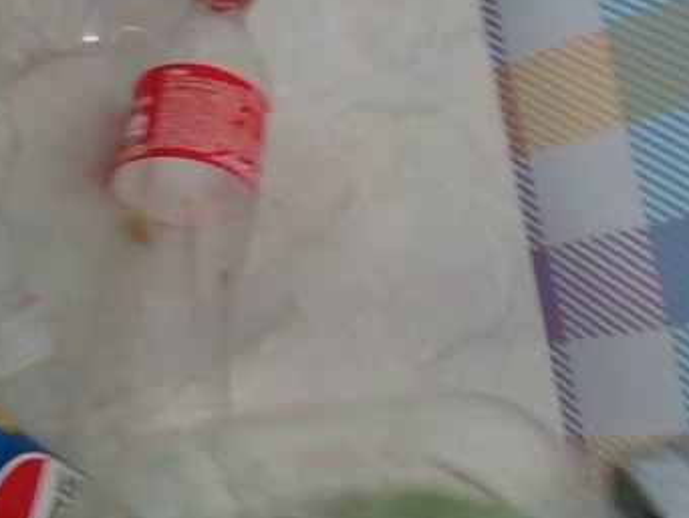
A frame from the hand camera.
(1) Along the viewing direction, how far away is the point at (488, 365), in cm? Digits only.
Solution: 58.1
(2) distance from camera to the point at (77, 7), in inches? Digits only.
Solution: 11.2
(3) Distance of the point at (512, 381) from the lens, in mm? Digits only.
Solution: 605
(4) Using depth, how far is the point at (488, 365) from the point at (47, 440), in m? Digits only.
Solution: 0.362
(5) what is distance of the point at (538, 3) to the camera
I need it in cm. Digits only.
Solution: 74.3
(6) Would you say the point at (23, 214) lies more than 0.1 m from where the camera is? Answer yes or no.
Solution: Yes
